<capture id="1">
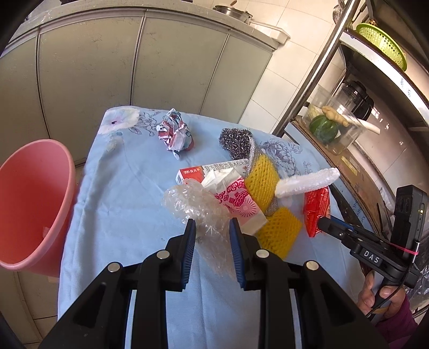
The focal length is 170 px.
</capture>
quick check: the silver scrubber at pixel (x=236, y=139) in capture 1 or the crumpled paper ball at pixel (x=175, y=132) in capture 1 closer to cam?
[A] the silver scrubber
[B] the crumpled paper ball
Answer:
[B] the crumpled paper ball
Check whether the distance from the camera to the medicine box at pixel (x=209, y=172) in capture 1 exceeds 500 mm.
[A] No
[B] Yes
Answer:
[A] No
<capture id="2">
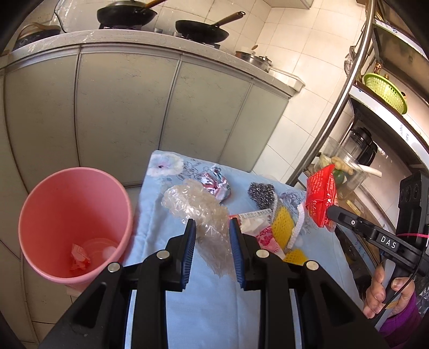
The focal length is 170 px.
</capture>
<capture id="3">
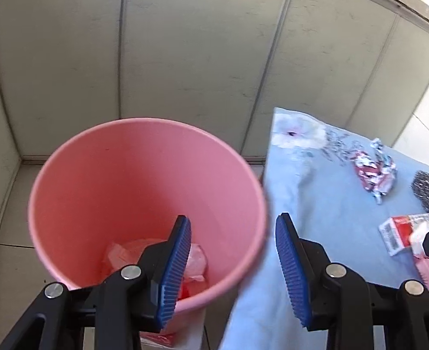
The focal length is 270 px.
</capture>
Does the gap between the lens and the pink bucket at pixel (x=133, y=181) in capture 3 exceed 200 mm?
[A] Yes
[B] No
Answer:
[A] Yes
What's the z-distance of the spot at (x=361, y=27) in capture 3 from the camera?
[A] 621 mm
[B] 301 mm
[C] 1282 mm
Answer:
[A] 621 mm
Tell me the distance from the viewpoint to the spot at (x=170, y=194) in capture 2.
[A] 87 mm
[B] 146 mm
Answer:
[B] 146 mm
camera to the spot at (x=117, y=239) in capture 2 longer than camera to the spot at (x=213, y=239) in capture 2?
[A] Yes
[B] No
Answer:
[A] Yes
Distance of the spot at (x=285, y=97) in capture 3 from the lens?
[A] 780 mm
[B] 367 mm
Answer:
[A] 780 mm
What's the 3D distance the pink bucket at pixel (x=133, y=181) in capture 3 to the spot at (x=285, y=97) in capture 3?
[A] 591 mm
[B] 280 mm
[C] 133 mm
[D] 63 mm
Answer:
[A] 591 mm
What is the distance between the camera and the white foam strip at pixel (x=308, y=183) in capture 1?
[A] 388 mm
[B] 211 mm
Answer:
[B] 211 mm
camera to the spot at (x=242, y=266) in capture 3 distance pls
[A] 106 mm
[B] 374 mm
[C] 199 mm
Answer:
[C] 199 mm
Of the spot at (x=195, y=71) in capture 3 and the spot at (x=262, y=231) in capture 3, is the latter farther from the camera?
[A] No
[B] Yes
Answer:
[A] No
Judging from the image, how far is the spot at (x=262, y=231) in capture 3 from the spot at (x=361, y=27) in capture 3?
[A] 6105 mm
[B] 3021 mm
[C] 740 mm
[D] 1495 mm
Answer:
[C] 740 mm
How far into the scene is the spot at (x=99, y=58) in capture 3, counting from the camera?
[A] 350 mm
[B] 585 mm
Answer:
[B] 585 mm
